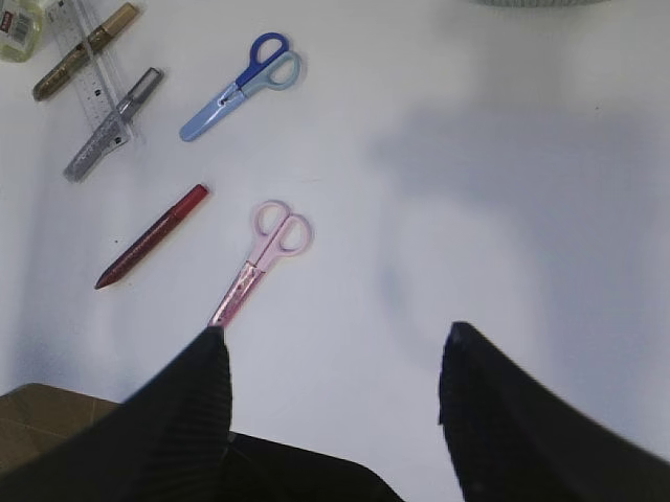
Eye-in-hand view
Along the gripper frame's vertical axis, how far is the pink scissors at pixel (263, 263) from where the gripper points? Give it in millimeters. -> Shift 123 millimeters down.
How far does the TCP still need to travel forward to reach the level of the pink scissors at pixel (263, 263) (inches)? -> 10.7 inches or so.
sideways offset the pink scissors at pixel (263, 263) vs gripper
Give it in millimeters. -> 52 millimeters to the left, roughly.
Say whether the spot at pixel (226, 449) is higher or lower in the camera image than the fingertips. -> The spot at pixel (226, 449) is lower in the camera image.
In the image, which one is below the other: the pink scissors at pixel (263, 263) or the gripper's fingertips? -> The gripper's fingertips appear below the pink scissors at pixel (263, 263) in the image.
